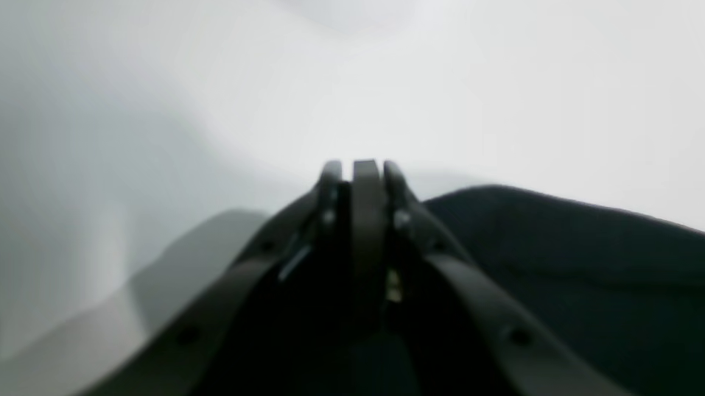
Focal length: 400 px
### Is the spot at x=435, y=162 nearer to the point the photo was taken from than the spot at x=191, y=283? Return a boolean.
false

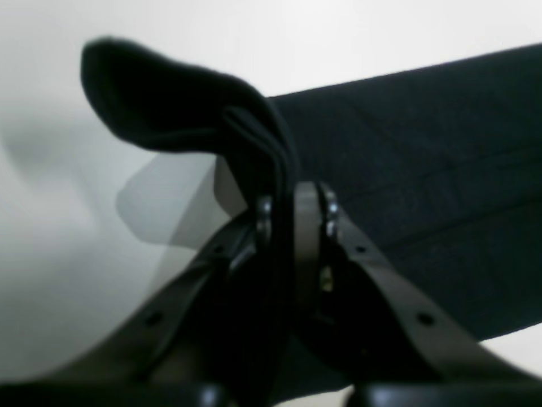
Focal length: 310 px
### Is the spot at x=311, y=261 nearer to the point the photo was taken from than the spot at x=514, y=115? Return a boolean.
true

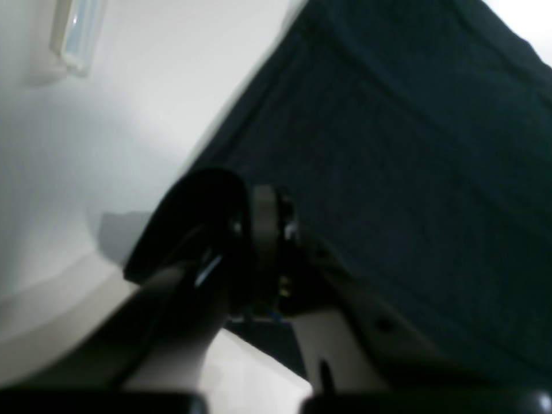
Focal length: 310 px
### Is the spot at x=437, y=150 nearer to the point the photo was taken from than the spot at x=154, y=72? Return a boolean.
false

